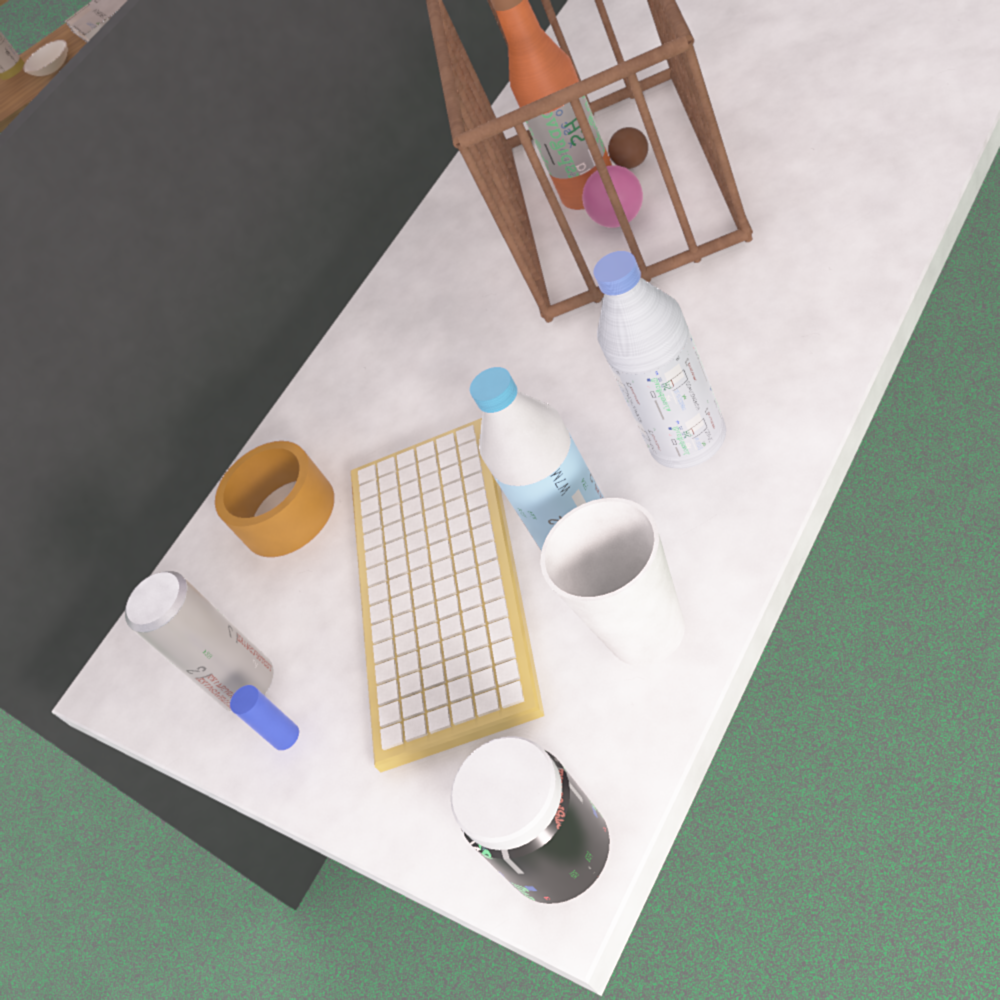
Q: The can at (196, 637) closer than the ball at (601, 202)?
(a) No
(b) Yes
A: b
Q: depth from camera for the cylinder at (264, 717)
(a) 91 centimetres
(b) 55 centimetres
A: a
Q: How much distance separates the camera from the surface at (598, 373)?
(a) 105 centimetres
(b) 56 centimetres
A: a
